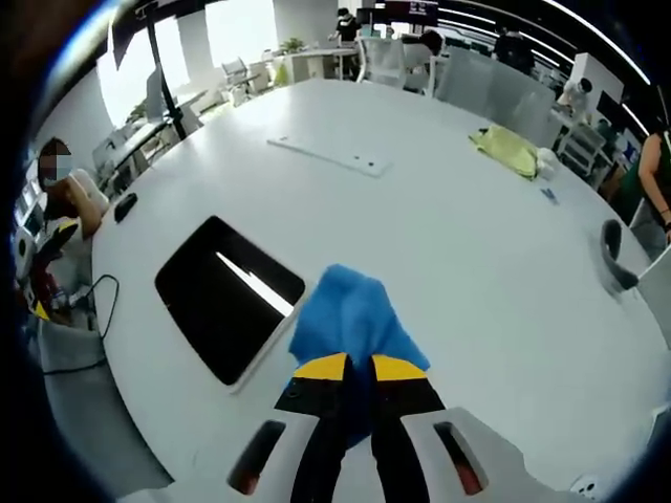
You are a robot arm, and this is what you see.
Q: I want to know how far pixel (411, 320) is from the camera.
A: about 0.227 metres
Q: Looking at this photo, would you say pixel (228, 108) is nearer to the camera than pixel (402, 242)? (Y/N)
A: N
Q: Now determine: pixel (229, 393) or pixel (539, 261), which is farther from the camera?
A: pixel (539, 261)
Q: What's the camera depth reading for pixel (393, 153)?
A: about 0.405 metres
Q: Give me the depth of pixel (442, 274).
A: about 0.258 metres
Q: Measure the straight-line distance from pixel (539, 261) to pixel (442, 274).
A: about 0.195 metres
